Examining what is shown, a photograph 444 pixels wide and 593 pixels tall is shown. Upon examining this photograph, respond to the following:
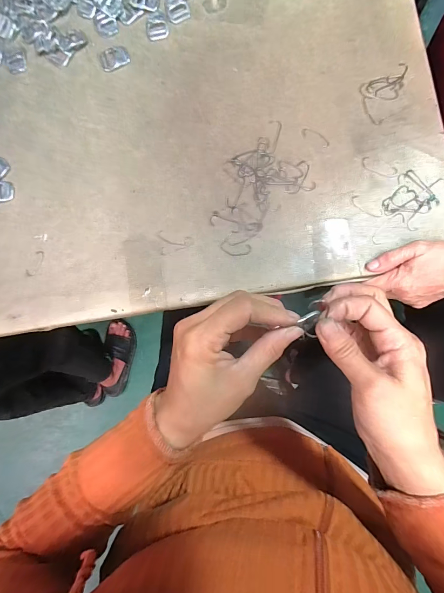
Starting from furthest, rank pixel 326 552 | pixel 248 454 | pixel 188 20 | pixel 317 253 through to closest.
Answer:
pixel 188 20, pixel 317 253, pixel 248 454, pixel 326 552

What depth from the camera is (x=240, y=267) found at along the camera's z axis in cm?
38.0

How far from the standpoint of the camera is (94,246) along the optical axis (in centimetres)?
38.5

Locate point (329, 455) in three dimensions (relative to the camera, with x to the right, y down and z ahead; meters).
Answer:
(0.121, 0.178, 0.347)

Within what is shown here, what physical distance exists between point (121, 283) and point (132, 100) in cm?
24.2

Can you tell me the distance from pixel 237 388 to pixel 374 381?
0.086 m

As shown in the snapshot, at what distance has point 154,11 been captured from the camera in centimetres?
42.0

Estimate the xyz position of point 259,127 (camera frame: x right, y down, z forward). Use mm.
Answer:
(48, -214, 393)

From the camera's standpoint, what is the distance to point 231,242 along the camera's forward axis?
0.384m

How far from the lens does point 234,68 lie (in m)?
0.404

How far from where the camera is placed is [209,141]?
0.392 meters

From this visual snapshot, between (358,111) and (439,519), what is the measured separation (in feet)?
1.383

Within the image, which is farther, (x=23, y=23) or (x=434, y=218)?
(x=23, y=23)

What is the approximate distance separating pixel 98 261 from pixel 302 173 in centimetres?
27.7

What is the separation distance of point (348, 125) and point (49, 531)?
512 millimetres

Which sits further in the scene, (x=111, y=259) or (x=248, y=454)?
(x=111, y=259)

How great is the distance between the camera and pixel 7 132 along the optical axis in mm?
410

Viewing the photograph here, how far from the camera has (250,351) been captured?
214 millimetres

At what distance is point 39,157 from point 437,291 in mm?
516

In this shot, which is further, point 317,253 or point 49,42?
point 49,42

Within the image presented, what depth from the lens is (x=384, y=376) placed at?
194mm

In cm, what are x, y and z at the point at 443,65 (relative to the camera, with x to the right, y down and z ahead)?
(36.7, -38.2, 51.3)

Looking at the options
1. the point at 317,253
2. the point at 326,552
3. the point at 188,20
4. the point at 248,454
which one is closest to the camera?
the point at 326,552
